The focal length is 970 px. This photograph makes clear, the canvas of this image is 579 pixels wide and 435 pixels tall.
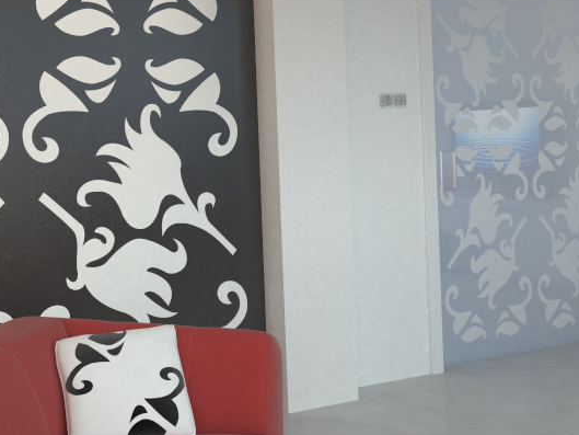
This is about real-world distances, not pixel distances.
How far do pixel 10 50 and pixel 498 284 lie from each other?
122 inches

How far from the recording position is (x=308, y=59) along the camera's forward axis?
4683mm

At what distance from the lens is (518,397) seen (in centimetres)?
488

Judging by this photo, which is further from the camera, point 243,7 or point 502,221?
point 502,221

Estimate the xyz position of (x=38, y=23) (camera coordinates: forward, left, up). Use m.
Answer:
(4.24, 1.11, 0.86)

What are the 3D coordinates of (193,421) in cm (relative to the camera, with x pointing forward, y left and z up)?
(313, 31, -64)

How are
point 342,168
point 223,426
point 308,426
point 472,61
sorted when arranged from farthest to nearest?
point 472,61 → point 342,168 → point 308,426 → point 223,426

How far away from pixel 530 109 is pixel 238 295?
2.20 meters

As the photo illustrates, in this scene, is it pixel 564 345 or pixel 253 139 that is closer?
pixel 253 139

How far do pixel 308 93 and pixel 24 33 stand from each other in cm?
136

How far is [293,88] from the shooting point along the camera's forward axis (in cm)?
465

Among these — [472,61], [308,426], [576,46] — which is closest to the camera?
[308,426]

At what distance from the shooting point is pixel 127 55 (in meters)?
4.45

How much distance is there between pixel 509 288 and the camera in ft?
18.9

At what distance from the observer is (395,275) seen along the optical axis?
525 cm

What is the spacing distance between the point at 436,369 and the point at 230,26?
7.17ft

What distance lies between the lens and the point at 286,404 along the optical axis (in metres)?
4.76

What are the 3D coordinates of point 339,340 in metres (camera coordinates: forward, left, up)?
(4.86, -0.25, -0.60)

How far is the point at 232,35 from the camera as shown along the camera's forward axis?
4.70 metres

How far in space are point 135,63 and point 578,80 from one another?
9.53 ft

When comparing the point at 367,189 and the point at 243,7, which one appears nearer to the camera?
the point at 243,7

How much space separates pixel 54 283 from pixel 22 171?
52cm

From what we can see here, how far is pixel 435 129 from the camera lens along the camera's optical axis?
530 cm
